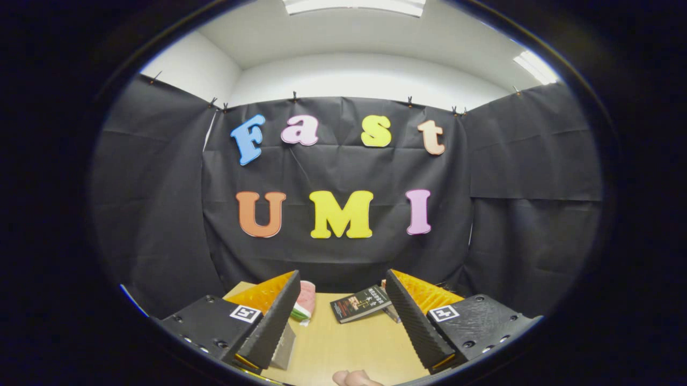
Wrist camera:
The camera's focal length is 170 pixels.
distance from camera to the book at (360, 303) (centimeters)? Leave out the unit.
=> 63.2
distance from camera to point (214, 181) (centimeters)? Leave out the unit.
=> 92.7
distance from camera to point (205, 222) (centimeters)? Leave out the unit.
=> 88.4
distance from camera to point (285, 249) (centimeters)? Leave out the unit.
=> 93.8
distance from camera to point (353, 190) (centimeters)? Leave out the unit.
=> 99.1
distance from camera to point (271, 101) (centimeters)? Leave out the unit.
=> 101.4
